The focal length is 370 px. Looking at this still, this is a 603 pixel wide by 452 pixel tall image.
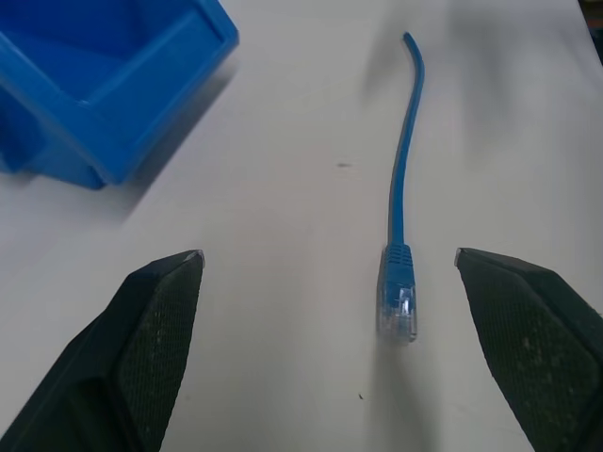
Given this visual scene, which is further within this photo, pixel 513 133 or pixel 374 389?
pixel 513 133

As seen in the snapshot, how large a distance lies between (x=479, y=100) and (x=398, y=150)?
77 millimetres

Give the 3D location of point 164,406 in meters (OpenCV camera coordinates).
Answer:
(-0.027, 0.035, 0.072)

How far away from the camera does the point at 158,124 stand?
163 mm

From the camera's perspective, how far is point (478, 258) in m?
0.092

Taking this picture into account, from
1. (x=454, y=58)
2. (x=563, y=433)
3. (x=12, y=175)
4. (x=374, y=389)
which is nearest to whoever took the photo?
(x=563, y=433)

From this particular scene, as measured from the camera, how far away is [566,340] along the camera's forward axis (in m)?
0.062

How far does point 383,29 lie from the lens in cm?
27.6

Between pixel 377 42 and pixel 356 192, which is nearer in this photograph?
pixel 356 192

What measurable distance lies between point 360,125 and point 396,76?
0.058 metres

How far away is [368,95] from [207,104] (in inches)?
3.82

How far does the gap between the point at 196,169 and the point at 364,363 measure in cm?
12.1

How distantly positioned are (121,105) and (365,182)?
11.2 centimetres

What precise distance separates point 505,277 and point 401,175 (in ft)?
0.350

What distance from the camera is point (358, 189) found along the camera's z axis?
178 millimetres

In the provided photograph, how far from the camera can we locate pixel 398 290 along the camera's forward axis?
0.135m

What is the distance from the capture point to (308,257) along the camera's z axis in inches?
6.06

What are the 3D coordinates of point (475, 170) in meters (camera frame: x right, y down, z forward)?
(0.089, -0.029, 0.190)

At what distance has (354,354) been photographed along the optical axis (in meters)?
0.131

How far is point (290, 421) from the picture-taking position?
0.114m

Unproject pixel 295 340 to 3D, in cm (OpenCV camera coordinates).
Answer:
(-0.2, 4.0, 13.1)

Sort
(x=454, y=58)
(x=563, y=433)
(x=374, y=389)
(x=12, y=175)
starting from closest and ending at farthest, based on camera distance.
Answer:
(x=563, y=433)
(x=374, y=389)
(x=12, y=175)
(x=454, y=58)

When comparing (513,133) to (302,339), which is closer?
(302,339)
